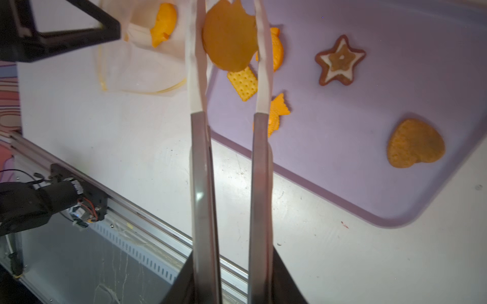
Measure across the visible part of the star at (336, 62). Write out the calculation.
True span: about 4.7 cm
Edges: (322, 51), (353, 77)
Span in pixels = sqrt((353 - 322)^2 + (77 - 51)^2) = 40 px
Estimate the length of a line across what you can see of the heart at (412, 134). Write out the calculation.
True span: about 4.9 cm
Edges: (409, 118), (418, 162)
Span in pixels = sqrt((418 - 409)^2 + (162 - 118)^2) = 45 px
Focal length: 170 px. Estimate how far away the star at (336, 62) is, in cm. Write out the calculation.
Depth = focal length * true span / span in pixels = 170 * 4.7 / 40 = 20.0 cm
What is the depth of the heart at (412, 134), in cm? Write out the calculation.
Depth = focal length * true span / span in pixels = 170 * 4.9 / 45 = 18.5 cm
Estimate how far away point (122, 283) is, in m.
0.435
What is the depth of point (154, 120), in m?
0.323
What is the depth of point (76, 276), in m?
0.509
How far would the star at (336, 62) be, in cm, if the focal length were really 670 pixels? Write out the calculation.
Depth = focal length * true span / span in pixels = 670 * 4.7 / 40 = 78.7 cm
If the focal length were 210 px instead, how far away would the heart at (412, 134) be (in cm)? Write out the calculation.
Depth = focal length * true span / span in pixels = 210 * 4.9 / 45 = 22.9 cm
